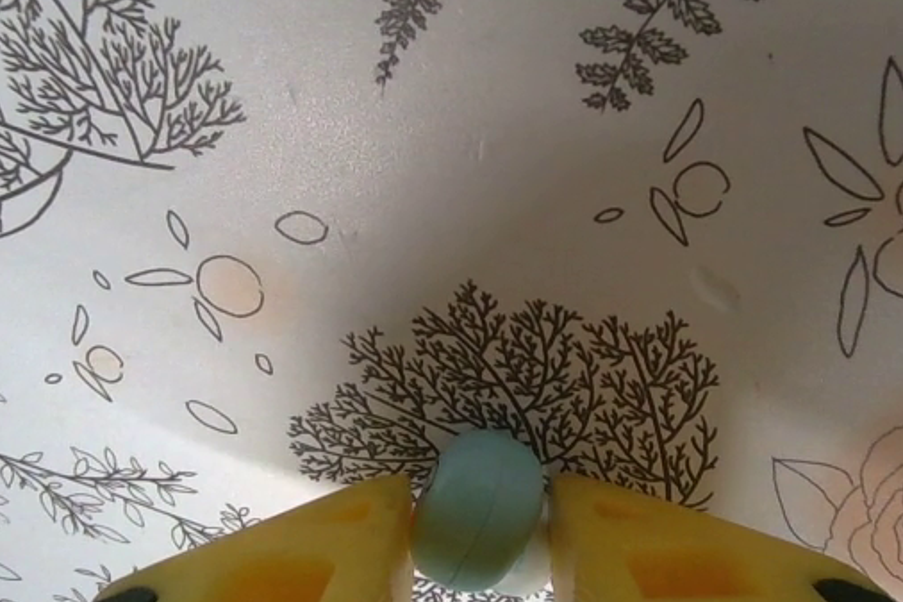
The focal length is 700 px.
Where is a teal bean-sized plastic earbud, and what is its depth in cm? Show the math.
Location: (480, 504)
Opposite edges: (444, 584), (514, 439)
Size in pixels = √((514 − 444)² + (584 − 439)²) = 161 px
Physical size ≈ 2.0 cm
Distance = focal length × physical size / size in pixels = 700 × 2.0 / 161 = 8.7 cm
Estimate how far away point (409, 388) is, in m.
0.09
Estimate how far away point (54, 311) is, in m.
0.10
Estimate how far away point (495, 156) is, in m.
0.07
